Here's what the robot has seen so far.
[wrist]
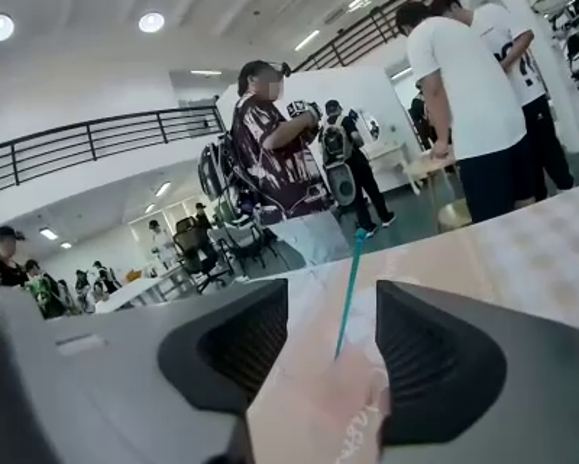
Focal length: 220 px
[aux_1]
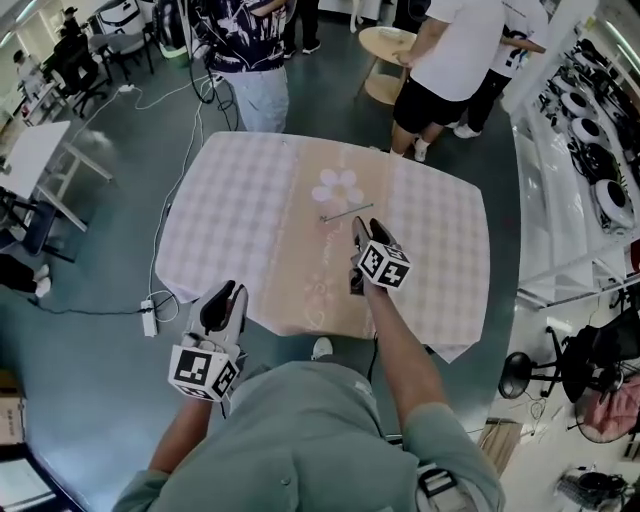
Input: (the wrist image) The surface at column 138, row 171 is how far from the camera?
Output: Roughly 3.77 m
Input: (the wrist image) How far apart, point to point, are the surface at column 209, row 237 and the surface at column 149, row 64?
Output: Roughly 4.22 m
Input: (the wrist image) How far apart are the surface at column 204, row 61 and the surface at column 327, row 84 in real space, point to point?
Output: Roughly 3.97 m
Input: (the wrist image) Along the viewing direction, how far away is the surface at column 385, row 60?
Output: Roughly 3.19 m
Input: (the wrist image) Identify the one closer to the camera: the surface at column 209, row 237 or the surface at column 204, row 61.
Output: The surface at column 209, row 237
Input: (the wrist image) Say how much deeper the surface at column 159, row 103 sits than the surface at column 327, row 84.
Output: Roughly 1.17 m
